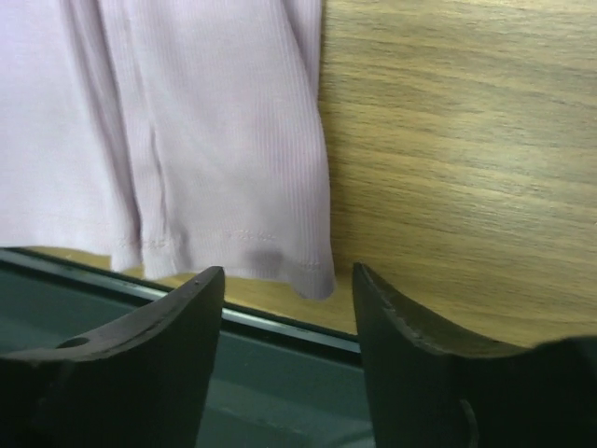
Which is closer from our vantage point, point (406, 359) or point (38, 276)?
point (406, 359)

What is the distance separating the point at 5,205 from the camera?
19.5 cm

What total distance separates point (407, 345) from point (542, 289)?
10.8 centimetres

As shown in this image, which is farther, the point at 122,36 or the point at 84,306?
the point at 84,306

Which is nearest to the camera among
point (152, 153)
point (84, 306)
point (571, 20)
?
point (571, 20)

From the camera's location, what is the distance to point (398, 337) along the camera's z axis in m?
0.080

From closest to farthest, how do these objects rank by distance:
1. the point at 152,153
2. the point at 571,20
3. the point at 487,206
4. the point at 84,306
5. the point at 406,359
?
the point at 406,359
the point at 571,20
the point at 487,206
the point at 152,153
the point at 84,306

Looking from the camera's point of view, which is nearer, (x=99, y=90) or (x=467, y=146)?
(x=467, y=146)

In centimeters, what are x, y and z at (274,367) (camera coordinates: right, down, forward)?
(-1.4, 7.9, 20.6)

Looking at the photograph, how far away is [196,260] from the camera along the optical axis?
0.571ft

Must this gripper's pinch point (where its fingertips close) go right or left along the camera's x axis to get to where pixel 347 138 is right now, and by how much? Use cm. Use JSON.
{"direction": "right", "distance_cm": 2.3}

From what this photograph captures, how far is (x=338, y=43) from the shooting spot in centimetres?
12.9

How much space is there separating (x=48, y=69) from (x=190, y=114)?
0.071m

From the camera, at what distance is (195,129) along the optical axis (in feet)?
0.487

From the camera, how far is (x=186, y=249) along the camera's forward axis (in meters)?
0.172

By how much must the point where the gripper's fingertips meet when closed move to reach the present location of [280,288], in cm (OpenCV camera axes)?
(-0.5, 1.1, 3.3)

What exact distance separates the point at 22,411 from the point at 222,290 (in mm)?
98

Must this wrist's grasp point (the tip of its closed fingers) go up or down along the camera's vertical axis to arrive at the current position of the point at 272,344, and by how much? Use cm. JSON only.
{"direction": "down", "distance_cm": 4.5}

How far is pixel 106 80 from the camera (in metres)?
0.155

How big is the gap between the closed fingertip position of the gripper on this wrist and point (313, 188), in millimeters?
36

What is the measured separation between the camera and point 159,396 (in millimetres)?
81

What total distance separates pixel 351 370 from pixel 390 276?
0.062 metres

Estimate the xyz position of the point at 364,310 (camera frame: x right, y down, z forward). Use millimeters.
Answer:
(22, 28, 125)

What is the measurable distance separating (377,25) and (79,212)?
0.518 feet

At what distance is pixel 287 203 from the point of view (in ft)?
0.489

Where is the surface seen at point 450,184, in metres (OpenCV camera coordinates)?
(0.057, -0.016, 0.141)
